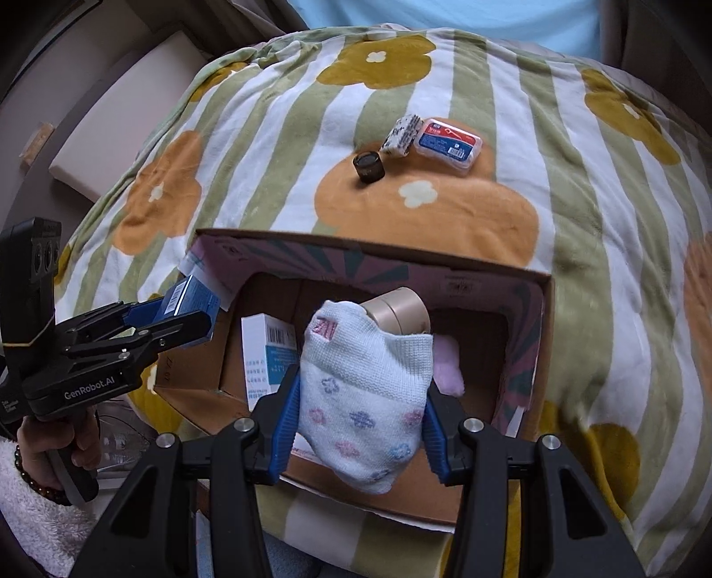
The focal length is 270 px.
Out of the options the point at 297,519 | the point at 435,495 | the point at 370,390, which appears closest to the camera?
the point at 370,390

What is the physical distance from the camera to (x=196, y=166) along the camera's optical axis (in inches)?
16.36

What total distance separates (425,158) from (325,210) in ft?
0.467

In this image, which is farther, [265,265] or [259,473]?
[265,265]

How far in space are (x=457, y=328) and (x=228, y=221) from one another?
0.342m

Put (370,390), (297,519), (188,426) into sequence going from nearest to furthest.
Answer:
(370,390) → (297,519) → (188,426)

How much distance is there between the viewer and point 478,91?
0.957ft

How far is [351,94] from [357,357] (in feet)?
1.487

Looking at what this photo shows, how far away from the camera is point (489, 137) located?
26.5 centimetres

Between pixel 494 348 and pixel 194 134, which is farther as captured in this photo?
pixel 194 134

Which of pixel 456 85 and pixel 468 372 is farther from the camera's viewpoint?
pixel 456 85

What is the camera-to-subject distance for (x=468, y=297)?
7.65 inches

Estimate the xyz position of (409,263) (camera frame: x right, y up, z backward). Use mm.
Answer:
(41, 23, -172)

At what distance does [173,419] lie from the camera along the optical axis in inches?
10.66

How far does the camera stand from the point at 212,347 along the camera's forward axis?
0.865ft

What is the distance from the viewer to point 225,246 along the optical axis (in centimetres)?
24.9

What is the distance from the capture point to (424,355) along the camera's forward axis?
99mm

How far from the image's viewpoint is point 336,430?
0.321 ft

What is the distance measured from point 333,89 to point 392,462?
0.533m

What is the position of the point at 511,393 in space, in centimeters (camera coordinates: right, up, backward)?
(11.7, -6.7, -15.6)

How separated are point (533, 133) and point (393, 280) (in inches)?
12.14

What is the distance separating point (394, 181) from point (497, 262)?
19.5 centimetres

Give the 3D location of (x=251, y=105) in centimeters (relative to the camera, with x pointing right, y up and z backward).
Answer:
(-19.2, 38.6, -40.7)
